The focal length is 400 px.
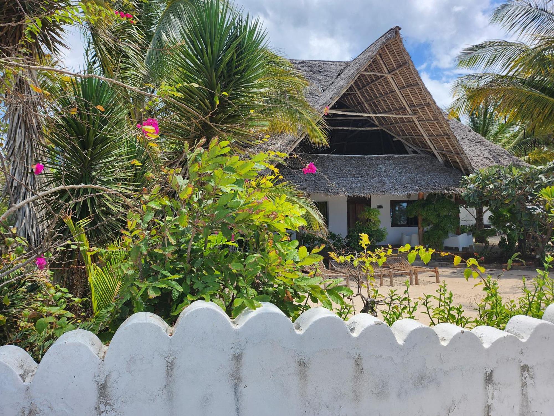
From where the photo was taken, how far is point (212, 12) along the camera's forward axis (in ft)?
14.7

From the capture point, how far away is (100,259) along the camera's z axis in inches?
109

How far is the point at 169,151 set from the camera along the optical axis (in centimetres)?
449

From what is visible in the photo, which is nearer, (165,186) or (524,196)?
(165,186)

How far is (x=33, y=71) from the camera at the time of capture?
3705 millimetres

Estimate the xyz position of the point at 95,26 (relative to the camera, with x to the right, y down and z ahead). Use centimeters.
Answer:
(-187, -187, 413)

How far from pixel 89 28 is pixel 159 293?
3521mm

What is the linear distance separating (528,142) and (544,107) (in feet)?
42.9

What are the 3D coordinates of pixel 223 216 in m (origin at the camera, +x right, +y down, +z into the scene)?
(-0.23, 0.03, 1.70)

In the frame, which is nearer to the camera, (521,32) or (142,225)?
(142,225)

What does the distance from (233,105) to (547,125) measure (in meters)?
8.00

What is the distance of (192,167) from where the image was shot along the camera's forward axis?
5.69 feet

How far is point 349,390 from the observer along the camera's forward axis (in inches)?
68.1

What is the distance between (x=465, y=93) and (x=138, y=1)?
7.77 m

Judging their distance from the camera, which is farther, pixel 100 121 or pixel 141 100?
pixel 141 100

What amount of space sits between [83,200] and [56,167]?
514 millimetres

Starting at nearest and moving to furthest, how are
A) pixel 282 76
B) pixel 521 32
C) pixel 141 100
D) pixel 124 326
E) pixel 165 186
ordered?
pixel 124 326
pixel 165 186
pixel 141 100
pixel 282 76
pixel 521 32

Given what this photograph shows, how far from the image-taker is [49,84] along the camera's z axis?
4684mm

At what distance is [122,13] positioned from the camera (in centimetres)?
478

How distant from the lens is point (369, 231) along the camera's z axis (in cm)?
1198

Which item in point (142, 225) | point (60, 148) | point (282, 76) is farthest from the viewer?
point (282, 76)

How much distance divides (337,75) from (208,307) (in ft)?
39.6

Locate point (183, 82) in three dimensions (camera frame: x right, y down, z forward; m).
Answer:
(-1.10, -1.47, 4.71)
